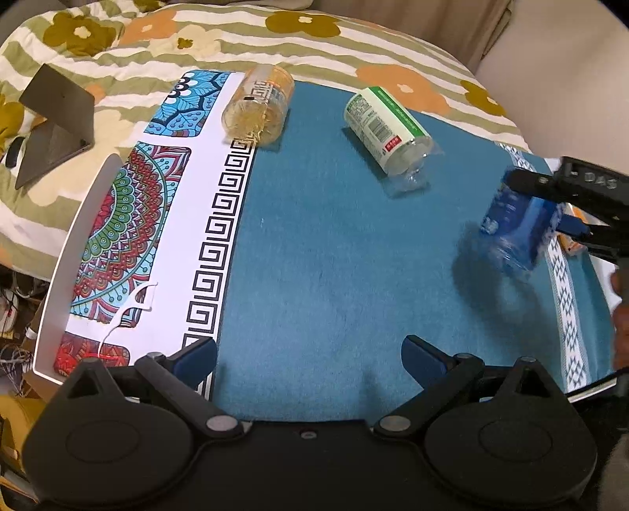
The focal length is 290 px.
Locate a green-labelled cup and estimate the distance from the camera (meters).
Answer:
(387, 130), 0.247 meters

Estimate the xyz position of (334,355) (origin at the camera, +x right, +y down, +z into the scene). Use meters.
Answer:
(0.019, 0.062, 0.213)

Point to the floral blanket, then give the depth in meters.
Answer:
[196,35], 0.667 meters

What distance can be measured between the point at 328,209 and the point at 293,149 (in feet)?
0.258

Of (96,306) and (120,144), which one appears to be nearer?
(96,306)

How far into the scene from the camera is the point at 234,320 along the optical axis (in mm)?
209

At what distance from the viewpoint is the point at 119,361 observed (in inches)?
6.81

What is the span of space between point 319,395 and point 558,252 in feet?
1.322

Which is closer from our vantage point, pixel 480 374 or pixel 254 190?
pixel 480 374

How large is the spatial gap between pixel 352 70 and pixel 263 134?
63.5 centimetres

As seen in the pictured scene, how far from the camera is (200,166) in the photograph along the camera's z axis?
9.98 inches

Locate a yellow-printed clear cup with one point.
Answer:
[259, 104]

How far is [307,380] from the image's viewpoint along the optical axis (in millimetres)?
203

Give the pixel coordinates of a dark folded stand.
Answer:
(54, 122)

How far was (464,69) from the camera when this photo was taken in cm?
91.5

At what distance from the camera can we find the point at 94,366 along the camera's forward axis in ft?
0.251

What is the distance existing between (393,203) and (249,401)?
222mm

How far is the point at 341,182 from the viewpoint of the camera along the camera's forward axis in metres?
0.276

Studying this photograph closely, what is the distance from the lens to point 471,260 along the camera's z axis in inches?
10.77

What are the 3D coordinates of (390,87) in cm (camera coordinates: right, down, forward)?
(23.1, -52.2, 68.4)

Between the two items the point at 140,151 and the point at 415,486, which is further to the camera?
the point at 140,151

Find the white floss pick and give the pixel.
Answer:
(125, 306)
